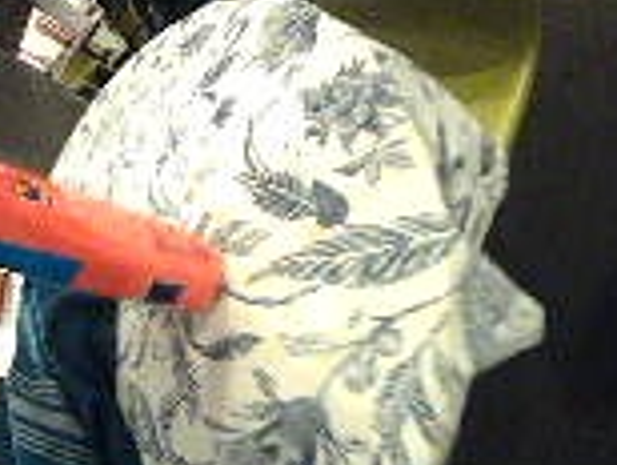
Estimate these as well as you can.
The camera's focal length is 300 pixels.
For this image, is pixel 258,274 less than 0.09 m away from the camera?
No.
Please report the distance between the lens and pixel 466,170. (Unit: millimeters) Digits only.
316
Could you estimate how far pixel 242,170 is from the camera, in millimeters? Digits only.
228
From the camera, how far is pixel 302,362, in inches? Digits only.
6.3
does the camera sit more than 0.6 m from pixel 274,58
No.
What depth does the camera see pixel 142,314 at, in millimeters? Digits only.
244
